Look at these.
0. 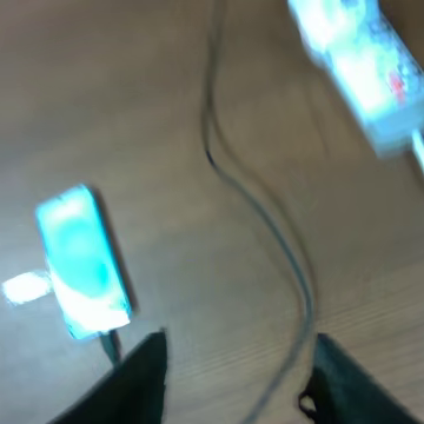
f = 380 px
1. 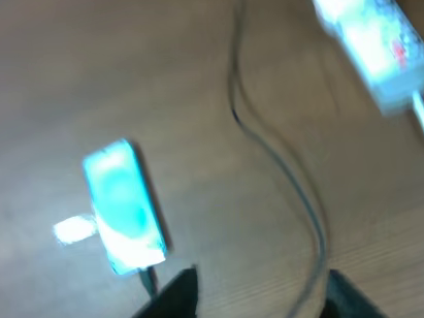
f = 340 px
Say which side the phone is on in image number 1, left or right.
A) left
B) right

A

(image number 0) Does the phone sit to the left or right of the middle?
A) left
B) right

A

